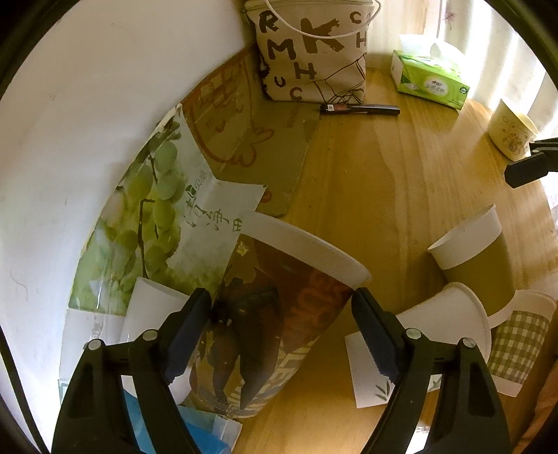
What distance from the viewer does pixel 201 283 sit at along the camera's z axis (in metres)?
0.18

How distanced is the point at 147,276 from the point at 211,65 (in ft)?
0.66

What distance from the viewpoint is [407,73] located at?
22.0 centimetres

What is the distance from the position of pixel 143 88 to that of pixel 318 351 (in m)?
0.23

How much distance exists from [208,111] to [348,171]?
0.15m

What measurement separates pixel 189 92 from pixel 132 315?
18.0 centimetres

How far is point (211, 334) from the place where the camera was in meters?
0.10

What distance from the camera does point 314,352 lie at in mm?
145

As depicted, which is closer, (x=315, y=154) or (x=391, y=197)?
(x=391, y=197)

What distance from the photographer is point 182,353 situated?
0.227 feet

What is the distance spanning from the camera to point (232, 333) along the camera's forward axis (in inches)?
3.74

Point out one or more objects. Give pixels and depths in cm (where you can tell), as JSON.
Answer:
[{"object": "tall printed plastic cup", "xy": [276, 314], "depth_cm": 9.2}, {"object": "cream cup", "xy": [510, 130]}, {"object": "blue cup", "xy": [198, 436]}, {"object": "black pen", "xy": [359, 110], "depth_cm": 24.0}, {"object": "wooden table", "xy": [376, 195], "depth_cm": 19.2}, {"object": "lettered canvas bag", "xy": [314, 52], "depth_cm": 18.2}]

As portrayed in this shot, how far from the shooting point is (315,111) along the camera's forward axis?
0.25 metres

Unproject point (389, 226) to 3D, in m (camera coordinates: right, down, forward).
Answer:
(0.099, -0.006, 0.177)

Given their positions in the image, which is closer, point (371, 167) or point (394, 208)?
point (394, 208)

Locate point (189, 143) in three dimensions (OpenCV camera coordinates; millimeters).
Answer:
(-76, -76, 160)

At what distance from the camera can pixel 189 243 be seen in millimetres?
191

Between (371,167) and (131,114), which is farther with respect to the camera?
(371,167)
